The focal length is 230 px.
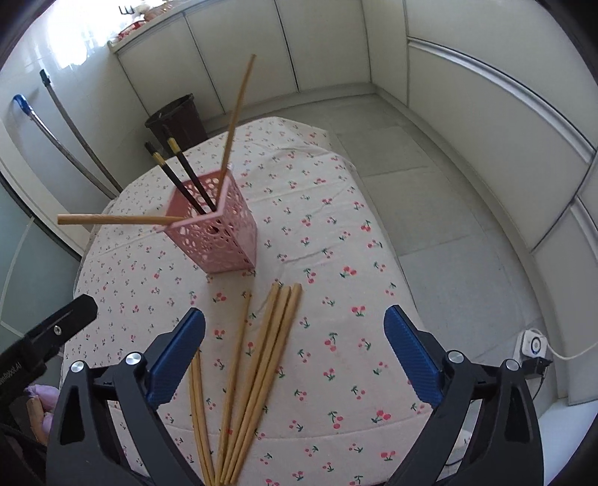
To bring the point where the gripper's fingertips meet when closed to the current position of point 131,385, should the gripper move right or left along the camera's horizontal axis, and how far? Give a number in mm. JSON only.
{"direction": "left", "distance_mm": 53}

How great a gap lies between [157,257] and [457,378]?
38.9 cm

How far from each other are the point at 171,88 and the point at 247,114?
455mm

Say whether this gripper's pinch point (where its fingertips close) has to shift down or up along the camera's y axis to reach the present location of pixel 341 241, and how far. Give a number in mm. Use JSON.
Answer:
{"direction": "up", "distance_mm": 44}

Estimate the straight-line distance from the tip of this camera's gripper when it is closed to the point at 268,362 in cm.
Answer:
11.3

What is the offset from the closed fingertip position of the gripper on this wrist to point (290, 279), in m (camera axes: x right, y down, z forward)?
(-0.007, 0.000, 0.128)

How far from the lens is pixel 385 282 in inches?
9.01

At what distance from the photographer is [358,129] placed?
858 mm

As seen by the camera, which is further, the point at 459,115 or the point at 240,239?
the point at 459,115

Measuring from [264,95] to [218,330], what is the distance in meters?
1.173

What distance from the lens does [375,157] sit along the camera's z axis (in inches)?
28.97

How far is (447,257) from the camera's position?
48.7 centimetres

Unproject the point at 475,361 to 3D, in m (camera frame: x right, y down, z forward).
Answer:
(0.396, 0.250, 0.340)

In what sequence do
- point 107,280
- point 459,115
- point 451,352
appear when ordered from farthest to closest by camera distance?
point 459,115 > point 107,280 > point 451,352

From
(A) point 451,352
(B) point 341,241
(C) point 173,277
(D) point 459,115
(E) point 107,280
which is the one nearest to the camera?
(A) point 451,352

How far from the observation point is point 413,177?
65.0cm

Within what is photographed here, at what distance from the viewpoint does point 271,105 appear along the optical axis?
106.5 cm

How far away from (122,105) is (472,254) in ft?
4.815

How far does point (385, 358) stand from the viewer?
7.39 inches

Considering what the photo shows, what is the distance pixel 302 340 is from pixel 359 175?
61.5 cm

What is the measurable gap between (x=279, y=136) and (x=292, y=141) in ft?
0.132

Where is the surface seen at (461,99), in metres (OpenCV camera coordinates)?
(0.481, -0.427, 0.428)

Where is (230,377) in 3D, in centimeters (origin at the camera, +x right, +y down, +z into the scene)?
(-6.6, 13.3, 20.2)

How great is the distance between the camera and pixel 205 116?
1032 millimetres

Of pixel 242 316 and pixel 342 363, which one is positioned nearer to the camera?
pixel 342 363

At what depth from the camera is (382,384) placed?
17.5 cm

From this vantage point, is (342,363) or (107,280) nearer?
(342,363)
